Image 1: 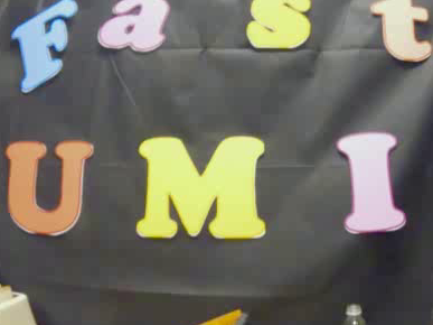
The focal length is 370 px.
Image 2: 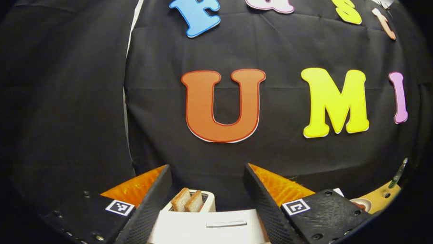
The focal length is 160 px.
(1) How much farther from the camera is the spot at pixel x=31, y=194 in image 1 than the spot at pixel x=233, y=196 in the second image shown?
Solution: 42.1 cm
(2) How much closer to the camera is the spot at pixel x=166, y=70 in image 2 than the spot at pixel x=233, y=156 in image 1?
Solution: 39.7 cm
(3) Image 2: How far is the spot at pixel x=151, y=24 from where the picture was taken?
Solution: about 54.5 cm
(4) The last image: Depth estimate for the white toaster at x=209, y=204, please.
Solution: about 39.5 cm
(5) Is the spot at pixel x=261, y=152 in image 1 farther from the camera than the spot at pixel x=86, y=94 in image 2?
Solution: yes
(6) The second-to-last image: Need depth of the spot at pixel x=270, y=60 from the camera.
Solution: about 97.7 cm
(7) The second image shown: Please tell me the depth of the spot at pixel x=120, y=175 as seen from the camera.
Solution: about 53.1 cm
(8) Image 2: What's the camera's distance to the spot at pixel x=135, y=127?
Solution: about 58.9 cm
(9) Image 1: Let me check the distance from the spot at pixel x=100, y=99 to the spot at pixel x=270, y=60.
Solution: about 50.9 cm
